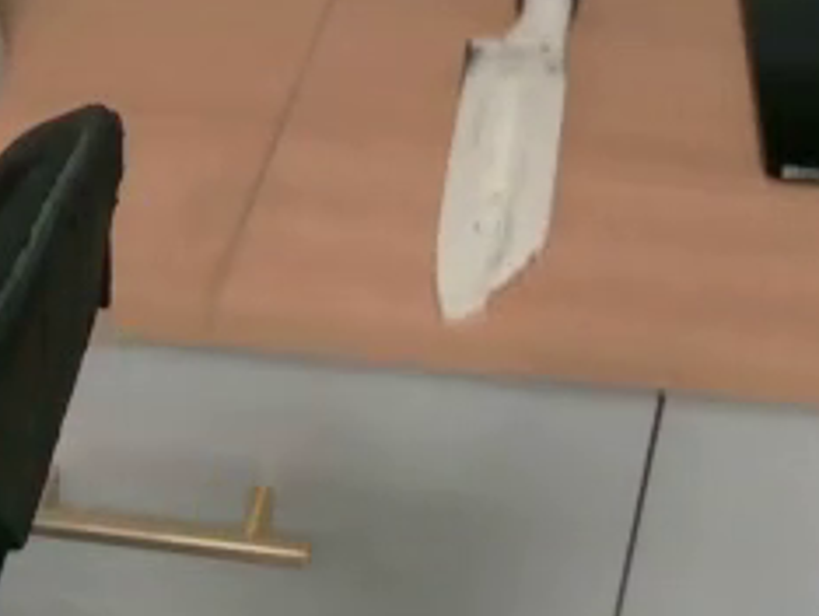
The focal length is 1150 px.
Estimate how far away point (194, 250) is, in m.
0.405
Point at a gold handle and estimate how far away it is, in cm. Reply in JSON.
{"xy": [250, 544], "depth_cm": 46.6}
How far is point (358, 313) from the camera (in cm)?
38.4
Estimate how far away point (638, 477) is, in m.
0.446
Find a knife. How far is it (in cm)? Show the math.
Location: (498, 194)
Opposite edges: (460, 107), (561, 122)
Apparent size = sqrt((561 - 460)^2 + (122 - 107)^2) = 102 px
Real size ≈ 4.0 cm
Depth = focal length * real size / apparent size = 1150 * 4.0 / 102 = 45.1 cm
